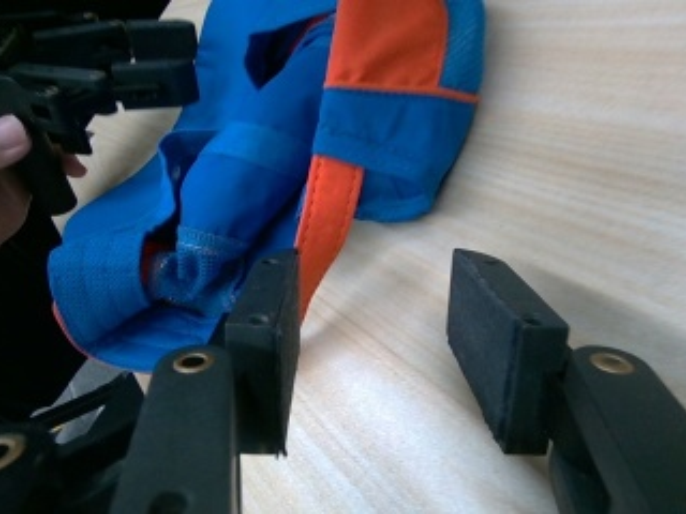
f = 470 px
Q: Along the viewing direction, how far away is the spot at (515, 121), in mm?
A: Approx. 144mm
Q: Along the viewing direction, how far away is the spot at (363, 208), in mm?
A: Approx. 153mm
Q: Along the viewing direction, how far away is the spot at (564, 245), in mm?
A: Approx. 119mm
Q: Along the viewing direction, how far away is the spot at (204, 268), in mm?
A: Approx. 172mm
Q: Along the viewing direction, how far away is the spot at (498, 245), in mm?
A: Approx. 131mm
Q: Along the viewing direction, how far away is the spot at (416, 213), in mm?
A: Approx. 148mm
